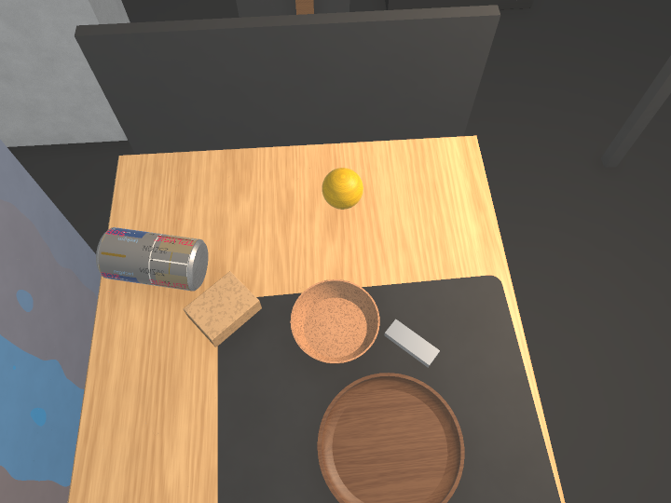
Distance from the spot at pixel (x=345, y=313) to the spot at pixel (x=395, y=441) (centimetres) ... 16.3
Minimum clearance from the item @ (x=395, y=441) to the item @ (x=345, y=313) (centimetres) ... 2.3
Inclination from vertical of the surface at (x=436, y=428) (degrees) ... 90
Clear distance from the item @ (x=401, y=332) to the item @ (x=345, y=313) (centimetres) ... 1.4
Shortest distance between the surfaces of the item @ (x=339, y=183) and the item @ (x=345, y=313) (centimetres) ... 11.1
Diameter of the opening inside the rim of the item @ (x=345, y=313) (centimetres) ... 10.3
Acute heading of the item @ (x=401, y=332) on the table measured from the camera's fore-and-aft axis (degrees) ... 51
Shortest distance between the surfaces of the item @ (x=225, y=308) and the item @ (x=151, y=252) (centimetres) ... 1.2
